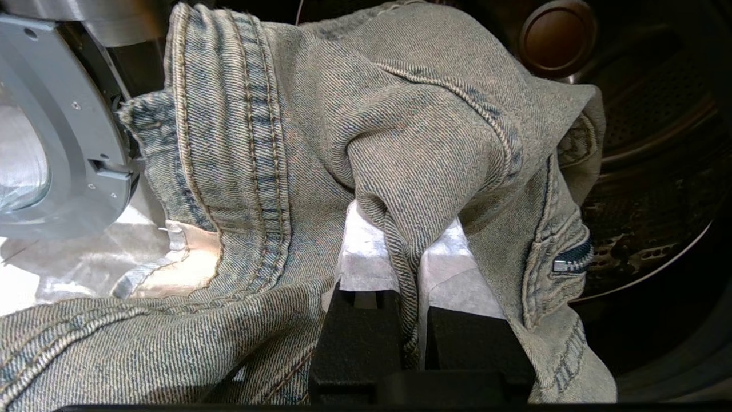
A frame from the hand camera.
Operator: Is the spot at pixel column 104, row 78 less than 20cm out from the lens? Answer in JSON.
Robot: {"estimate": false}
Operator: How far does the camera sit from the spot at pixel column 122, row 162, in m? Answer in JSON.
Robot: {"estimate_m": 0.339}
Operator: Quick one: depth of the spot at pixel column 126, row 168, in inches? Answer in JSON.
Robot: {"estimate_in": 13.9}
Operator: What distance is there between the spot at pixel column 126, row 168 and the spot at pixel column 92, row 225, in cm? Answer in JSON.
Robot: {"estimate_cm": 13.2}
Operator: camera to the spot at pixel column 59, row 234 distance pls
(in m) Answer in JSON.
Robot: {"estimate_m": 0.448}
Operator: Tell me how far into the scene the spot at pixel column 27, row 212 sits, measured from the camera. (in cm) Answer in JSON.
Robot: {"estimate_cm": 41.0}
